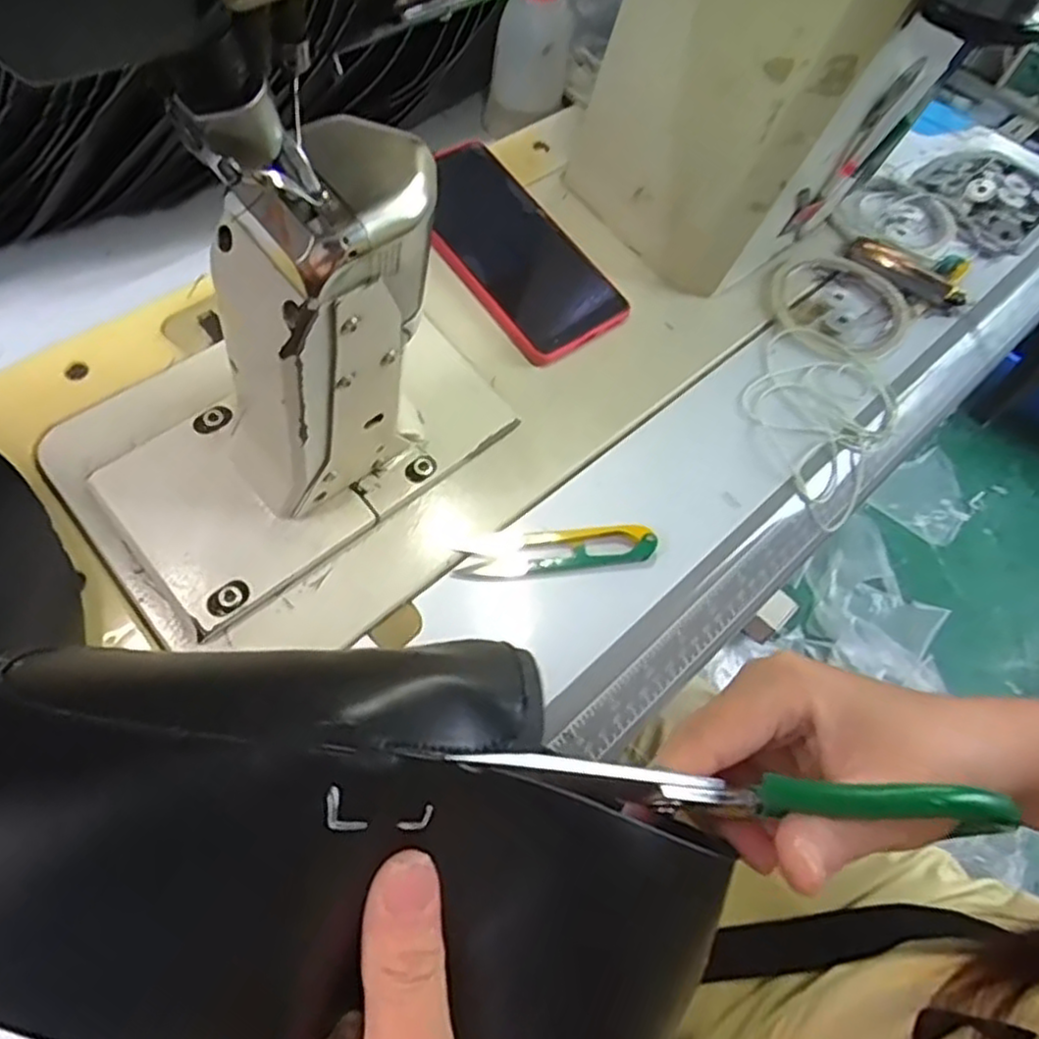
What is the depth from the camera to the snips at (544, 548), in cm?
37.6
